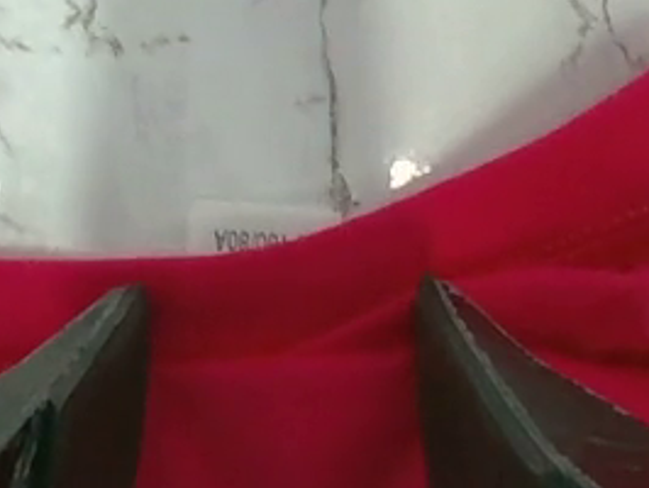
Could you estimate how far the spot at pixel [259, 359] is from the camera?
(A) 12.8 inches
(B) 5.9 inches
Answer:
(B) 5.9 inches
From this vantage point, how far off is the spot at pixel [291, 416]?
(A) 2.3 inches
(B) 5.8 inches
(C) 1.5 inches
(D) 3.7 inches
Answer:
(B) 5.8 inches
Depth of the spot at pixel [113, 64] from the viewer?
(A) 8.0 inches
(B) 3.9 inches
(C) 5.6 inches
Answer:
(C) 5.6 inches
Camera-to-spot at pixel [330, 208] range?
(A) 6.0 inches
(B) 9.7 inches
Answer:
(A) 6.0 inches
